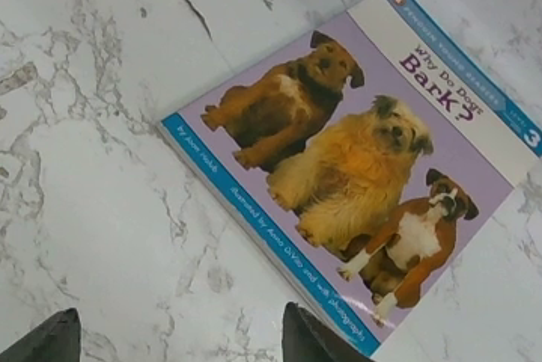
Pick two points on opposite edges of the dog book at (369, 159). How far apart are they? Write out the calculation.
True size ~ 15.1 cm
Edge pixels: (269, 57), (459, 251)
Apparent size = sqrt((459 - 269)**2 + (251 - 57)**2) = 272 px
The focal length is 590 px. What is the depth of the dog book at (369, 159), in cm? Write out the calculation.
Depth = focal length * true size / apparent size = 590 * 15.1 / 272 = 32.8 cm
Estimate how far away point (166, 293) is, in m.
0.265
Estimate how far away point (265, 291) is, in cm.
28.2
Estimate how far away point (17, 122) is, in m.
0.271
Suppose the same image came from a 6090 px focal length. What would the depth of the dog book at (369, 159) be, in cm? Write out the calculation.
Depth = focal length * true size / apparent size = 6090 * 15.1 / 272 = 338.1 cm
